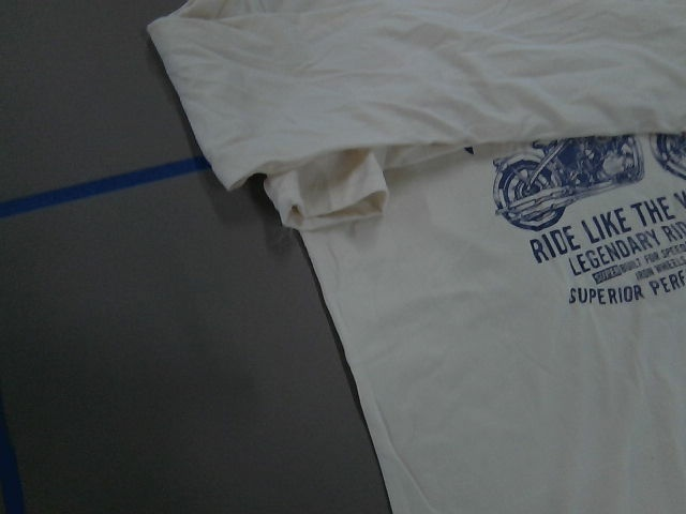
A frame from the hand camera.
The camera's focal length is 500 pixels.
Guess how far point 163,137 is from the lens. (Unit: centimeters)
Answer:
32.3 cm
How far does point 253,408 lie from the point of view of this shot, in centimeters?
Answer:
29.0 cm
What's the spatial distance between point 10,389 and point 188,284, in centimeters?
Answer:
11.4 cm
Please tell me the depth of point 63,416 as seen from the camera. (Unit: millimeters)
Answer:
283 mm
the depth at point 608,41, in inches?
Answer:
14.3 in
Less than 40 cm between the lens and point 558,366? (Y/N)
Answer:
Y
